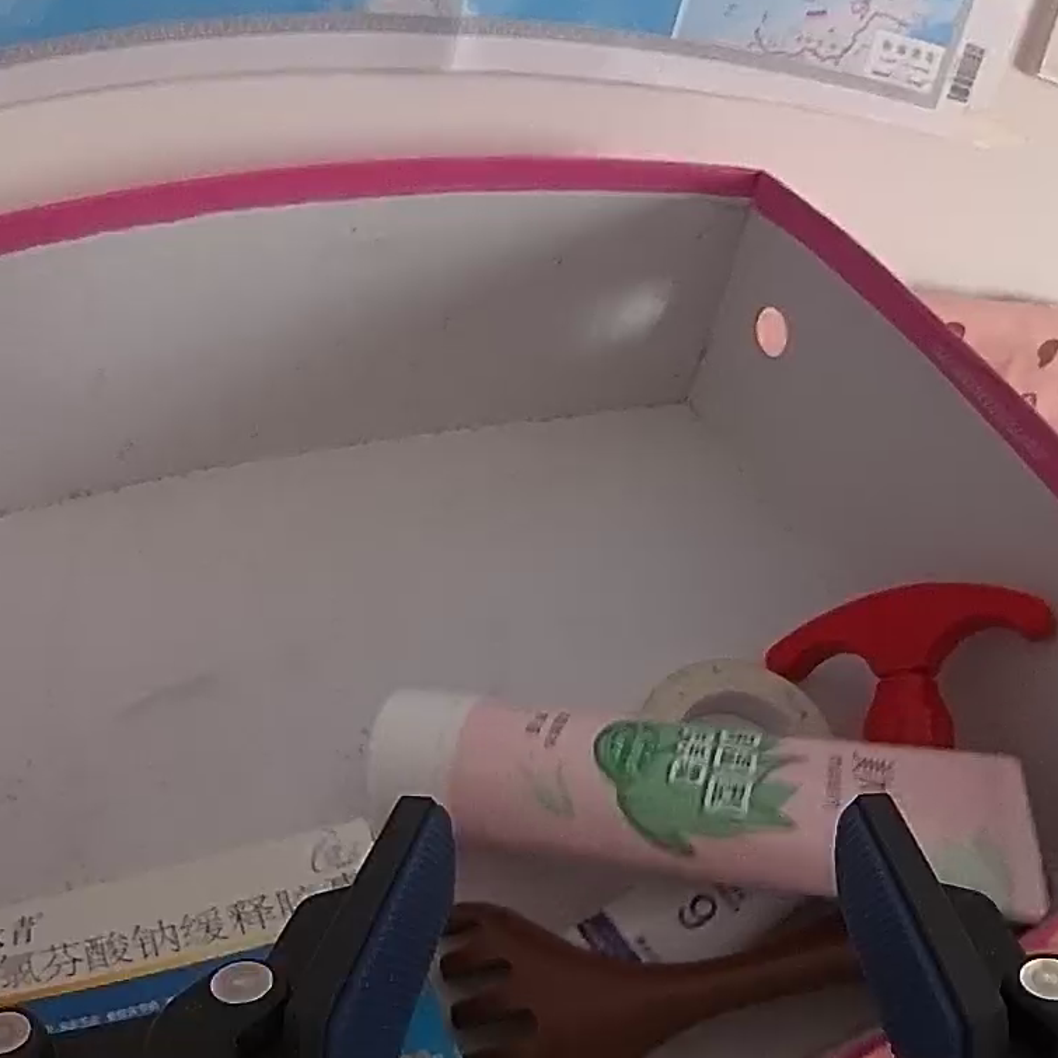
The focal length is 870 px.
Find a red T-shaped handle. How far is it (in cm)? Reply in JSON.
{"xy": [905, 634], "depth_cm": 22.7}
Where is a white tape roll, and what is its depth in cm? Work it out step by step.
Pixel: (726, 684)
Opposite edges: (658, 684), (814, 704)
Apparent span = √((814 - 658)² + (704 - 684)²) = 157 px
Real span ≈ 4.6 cm
Depth = focal length × real span / apparent span = 870 × 4.6 / 157 = 25.5 cm
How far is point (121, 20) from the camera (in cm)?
17.2
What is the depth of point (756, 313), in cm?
29.3
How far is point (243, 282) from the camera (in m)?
0.219
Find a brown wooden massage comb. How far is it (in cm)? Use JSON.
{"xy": [562, 1019], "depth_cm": 16.2}
